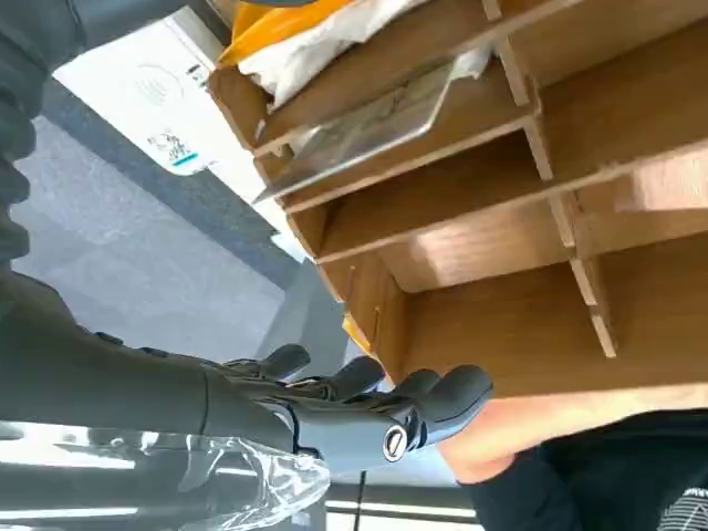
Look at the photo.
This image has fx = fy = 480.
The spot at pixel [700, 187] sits 19 cm from the camera.
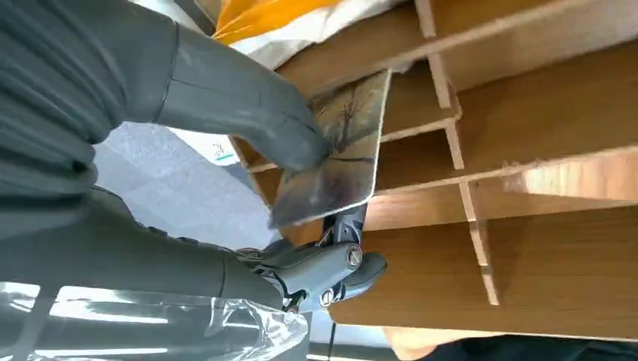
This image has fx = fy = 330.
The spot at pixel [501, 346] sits 67 cm from the camera.
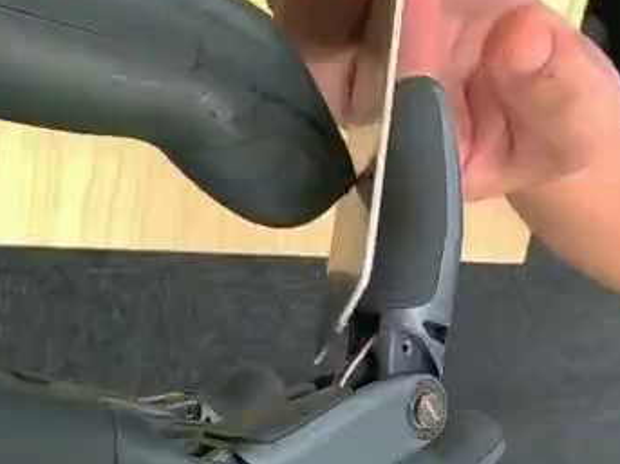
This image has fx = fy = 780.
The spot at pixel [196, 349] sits 137 cm from the camera.
